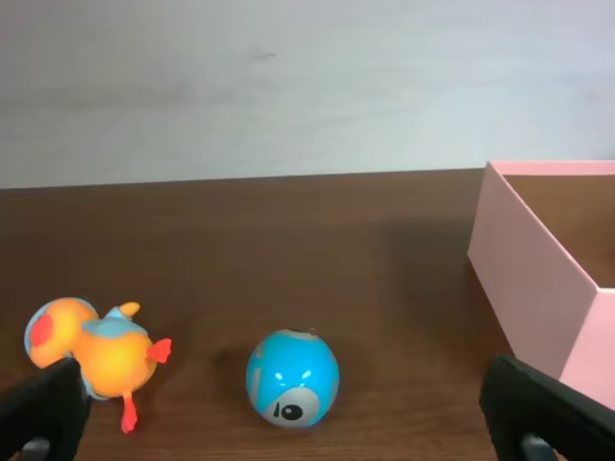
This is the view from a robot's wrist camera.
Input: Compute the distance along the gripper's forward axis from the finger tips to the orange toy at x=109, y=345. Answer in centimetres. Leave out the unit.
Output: 14.1
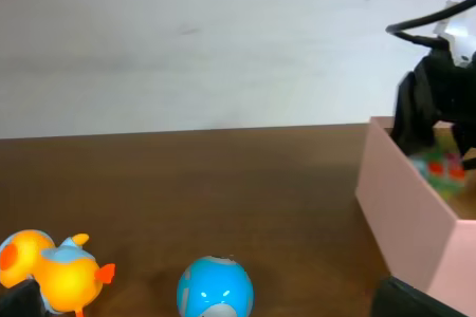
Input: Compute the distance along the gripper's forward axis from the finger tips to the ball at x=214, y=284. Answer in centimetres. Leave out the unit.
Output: 11.4
